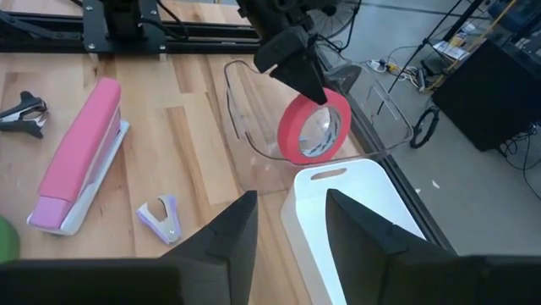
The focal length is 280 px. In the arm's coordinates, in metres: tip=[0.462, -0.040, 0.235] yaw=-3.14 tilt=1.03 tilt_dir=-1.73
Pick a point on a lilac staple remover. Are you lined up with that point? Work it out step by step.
Lilac staple remover: at (167, 227)
Where the gripper would land if lowered straight down: (220, 304)
Gap right in the image ≈ -0.070 m
Gap up in the image ≈ 0.073 m
Image right, in the arm's axes = (cos(yaw), sin(yaw)) = (cos(-3.14), sin(-3.14)) = (-1.000, -0.002)
Image up, in the arm's axes = (-sin(yaw), cos(yaw)) = (0.002, -1.000)
Move = gap right × image right + gap up × image up = -0.070 × (-1.000, -0.002) + 0.073 × (0.002, -1.000) = (0.070, -0.073) m
New position = tip + move = (0.462, -0.040) + (0.070, -0.073) = (0.532, -0.113) m
Distance to move = √(0.070² + (-0.073)²) = 0.101 m
Lined up (within 0.02 m)? 0.101 ≥ 0.02, so no
